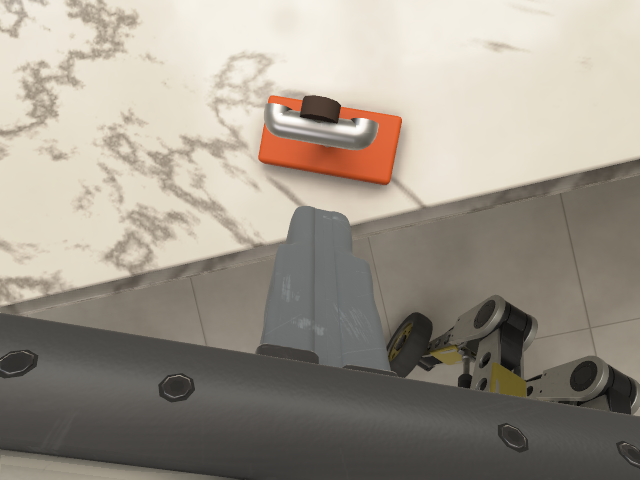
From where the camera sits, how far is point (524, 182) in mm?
366

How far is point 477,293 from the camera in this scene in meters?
1.291

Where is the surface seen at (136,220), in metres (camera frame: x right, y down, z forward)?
(-0.177, -0.019, 0.397)

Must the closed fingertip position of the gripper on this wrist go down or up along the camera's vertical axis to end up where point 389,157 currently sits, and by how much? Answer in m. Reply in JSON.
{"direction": "up", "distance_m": 0.069}

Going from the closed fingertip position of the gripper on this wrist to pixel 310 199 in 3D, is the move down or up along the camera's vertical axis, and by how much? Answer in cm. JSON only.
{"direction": "up", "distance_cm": 3.5}

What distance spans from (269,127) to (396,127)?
0.126 meters

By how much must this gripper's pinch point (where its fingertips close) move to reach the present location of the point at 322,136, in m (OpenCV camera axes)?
(0.003, -0.067, 0.124)

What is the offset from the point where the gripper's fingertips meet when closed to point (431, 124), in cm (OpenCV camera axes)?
(10.1, -10.1, 21.8)

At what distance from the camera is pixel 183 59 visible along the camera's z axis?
0.388m

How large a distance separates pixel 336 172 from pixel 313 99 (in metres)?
0.106

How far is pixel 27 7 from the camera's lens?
0.399 m

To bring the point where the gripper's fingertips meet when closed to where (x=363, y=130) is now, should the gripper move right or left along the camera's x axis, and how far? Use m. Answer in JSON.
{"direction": "right", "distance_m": 0.030}

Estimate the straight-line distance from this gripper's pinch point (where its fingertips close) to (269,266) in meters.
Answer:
1.206

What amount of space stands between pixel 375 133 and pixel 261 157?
126mm

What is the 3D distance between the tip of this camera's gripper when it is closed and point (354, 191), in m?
0.232

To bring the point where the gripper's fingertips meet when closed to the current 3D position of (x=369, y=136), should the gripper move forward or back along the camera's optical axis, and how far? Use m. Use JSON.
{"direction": "forward", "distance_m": 0.122}

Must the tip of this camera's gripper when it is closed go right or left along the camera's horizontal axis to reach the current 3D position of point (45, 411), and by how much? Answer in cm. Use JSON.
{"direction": "left", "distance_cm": 3.2}

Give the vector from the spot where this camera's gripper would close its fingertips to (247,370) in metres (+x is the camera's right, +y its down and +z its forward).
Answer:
(-0.010, 0.022, -0.091)

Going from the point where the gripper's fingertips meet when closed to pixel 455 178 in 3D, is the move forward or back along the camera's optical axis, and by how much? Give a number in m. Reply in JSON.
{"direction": "forward", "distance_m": 0.218}

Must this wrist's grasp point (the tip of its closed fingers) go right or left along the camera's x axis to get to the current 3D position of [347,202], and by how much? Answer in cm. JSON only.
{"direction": "right", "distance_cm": 2.7}
